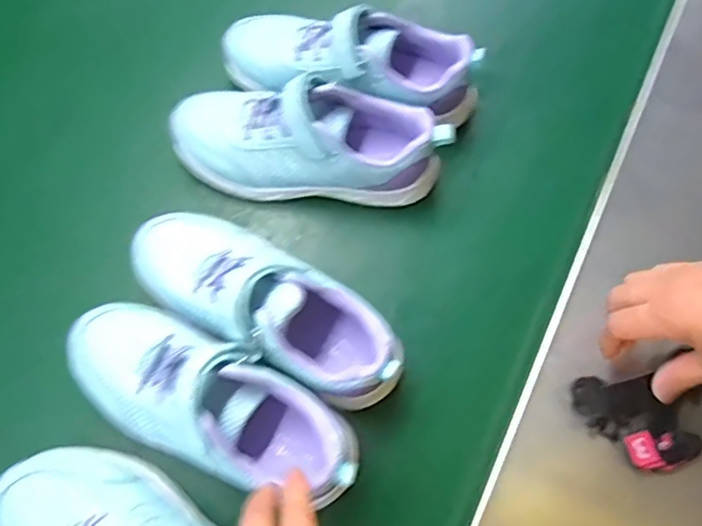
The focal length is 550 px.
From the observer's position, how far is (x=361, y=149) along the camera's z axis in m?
0.51

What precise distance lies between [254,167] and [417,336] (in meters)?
0.21

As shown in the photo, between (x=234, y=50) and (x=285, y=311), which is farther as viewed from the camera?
(x=234, y=50)

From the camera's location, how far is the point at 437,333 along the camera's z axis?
0.48 meters

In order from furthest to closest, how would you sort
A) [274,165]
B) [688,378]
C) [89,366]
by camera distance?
[274,165] > [89,366] > [688,378]

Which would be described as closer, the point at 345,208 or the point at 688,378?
the point at 688,378

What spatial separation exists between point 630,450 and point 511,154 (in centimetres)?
29.1

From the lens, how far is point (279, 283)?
40.0 centimetres

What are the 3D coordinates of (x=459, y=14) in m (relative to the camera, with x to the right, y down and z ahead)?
(0.126, -0.286, 0.637)

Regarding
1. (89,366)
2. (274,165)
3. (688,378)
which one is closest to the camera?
(688,378)

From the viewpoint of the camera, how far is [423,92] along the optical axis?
488mm

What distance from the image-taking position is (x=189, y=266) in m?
0.44

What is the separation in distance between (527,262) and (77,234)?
854 millimetres

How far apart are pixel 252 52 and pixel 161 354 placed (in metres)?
0.29

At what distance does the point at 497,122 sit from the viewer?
21.92 inches

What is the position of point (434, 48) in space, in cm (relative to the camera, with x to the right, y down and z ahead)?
(7.7, -19.8, 51.0)

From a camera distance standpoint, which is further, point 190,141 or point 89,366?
point 190,141

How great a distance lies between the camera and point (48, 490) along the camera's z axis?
0.39 m

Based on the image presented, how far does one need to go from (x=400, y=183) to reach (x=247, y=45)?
19.6 centimetres

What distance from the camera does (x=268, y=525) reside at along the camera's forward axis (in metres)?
0.29

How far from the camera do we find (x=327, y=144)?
0.45 metres

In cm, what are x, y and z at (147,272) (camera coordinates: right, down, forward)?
(-16.9, 0.8, 45.6)

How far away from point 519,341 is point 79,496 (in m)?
0.37
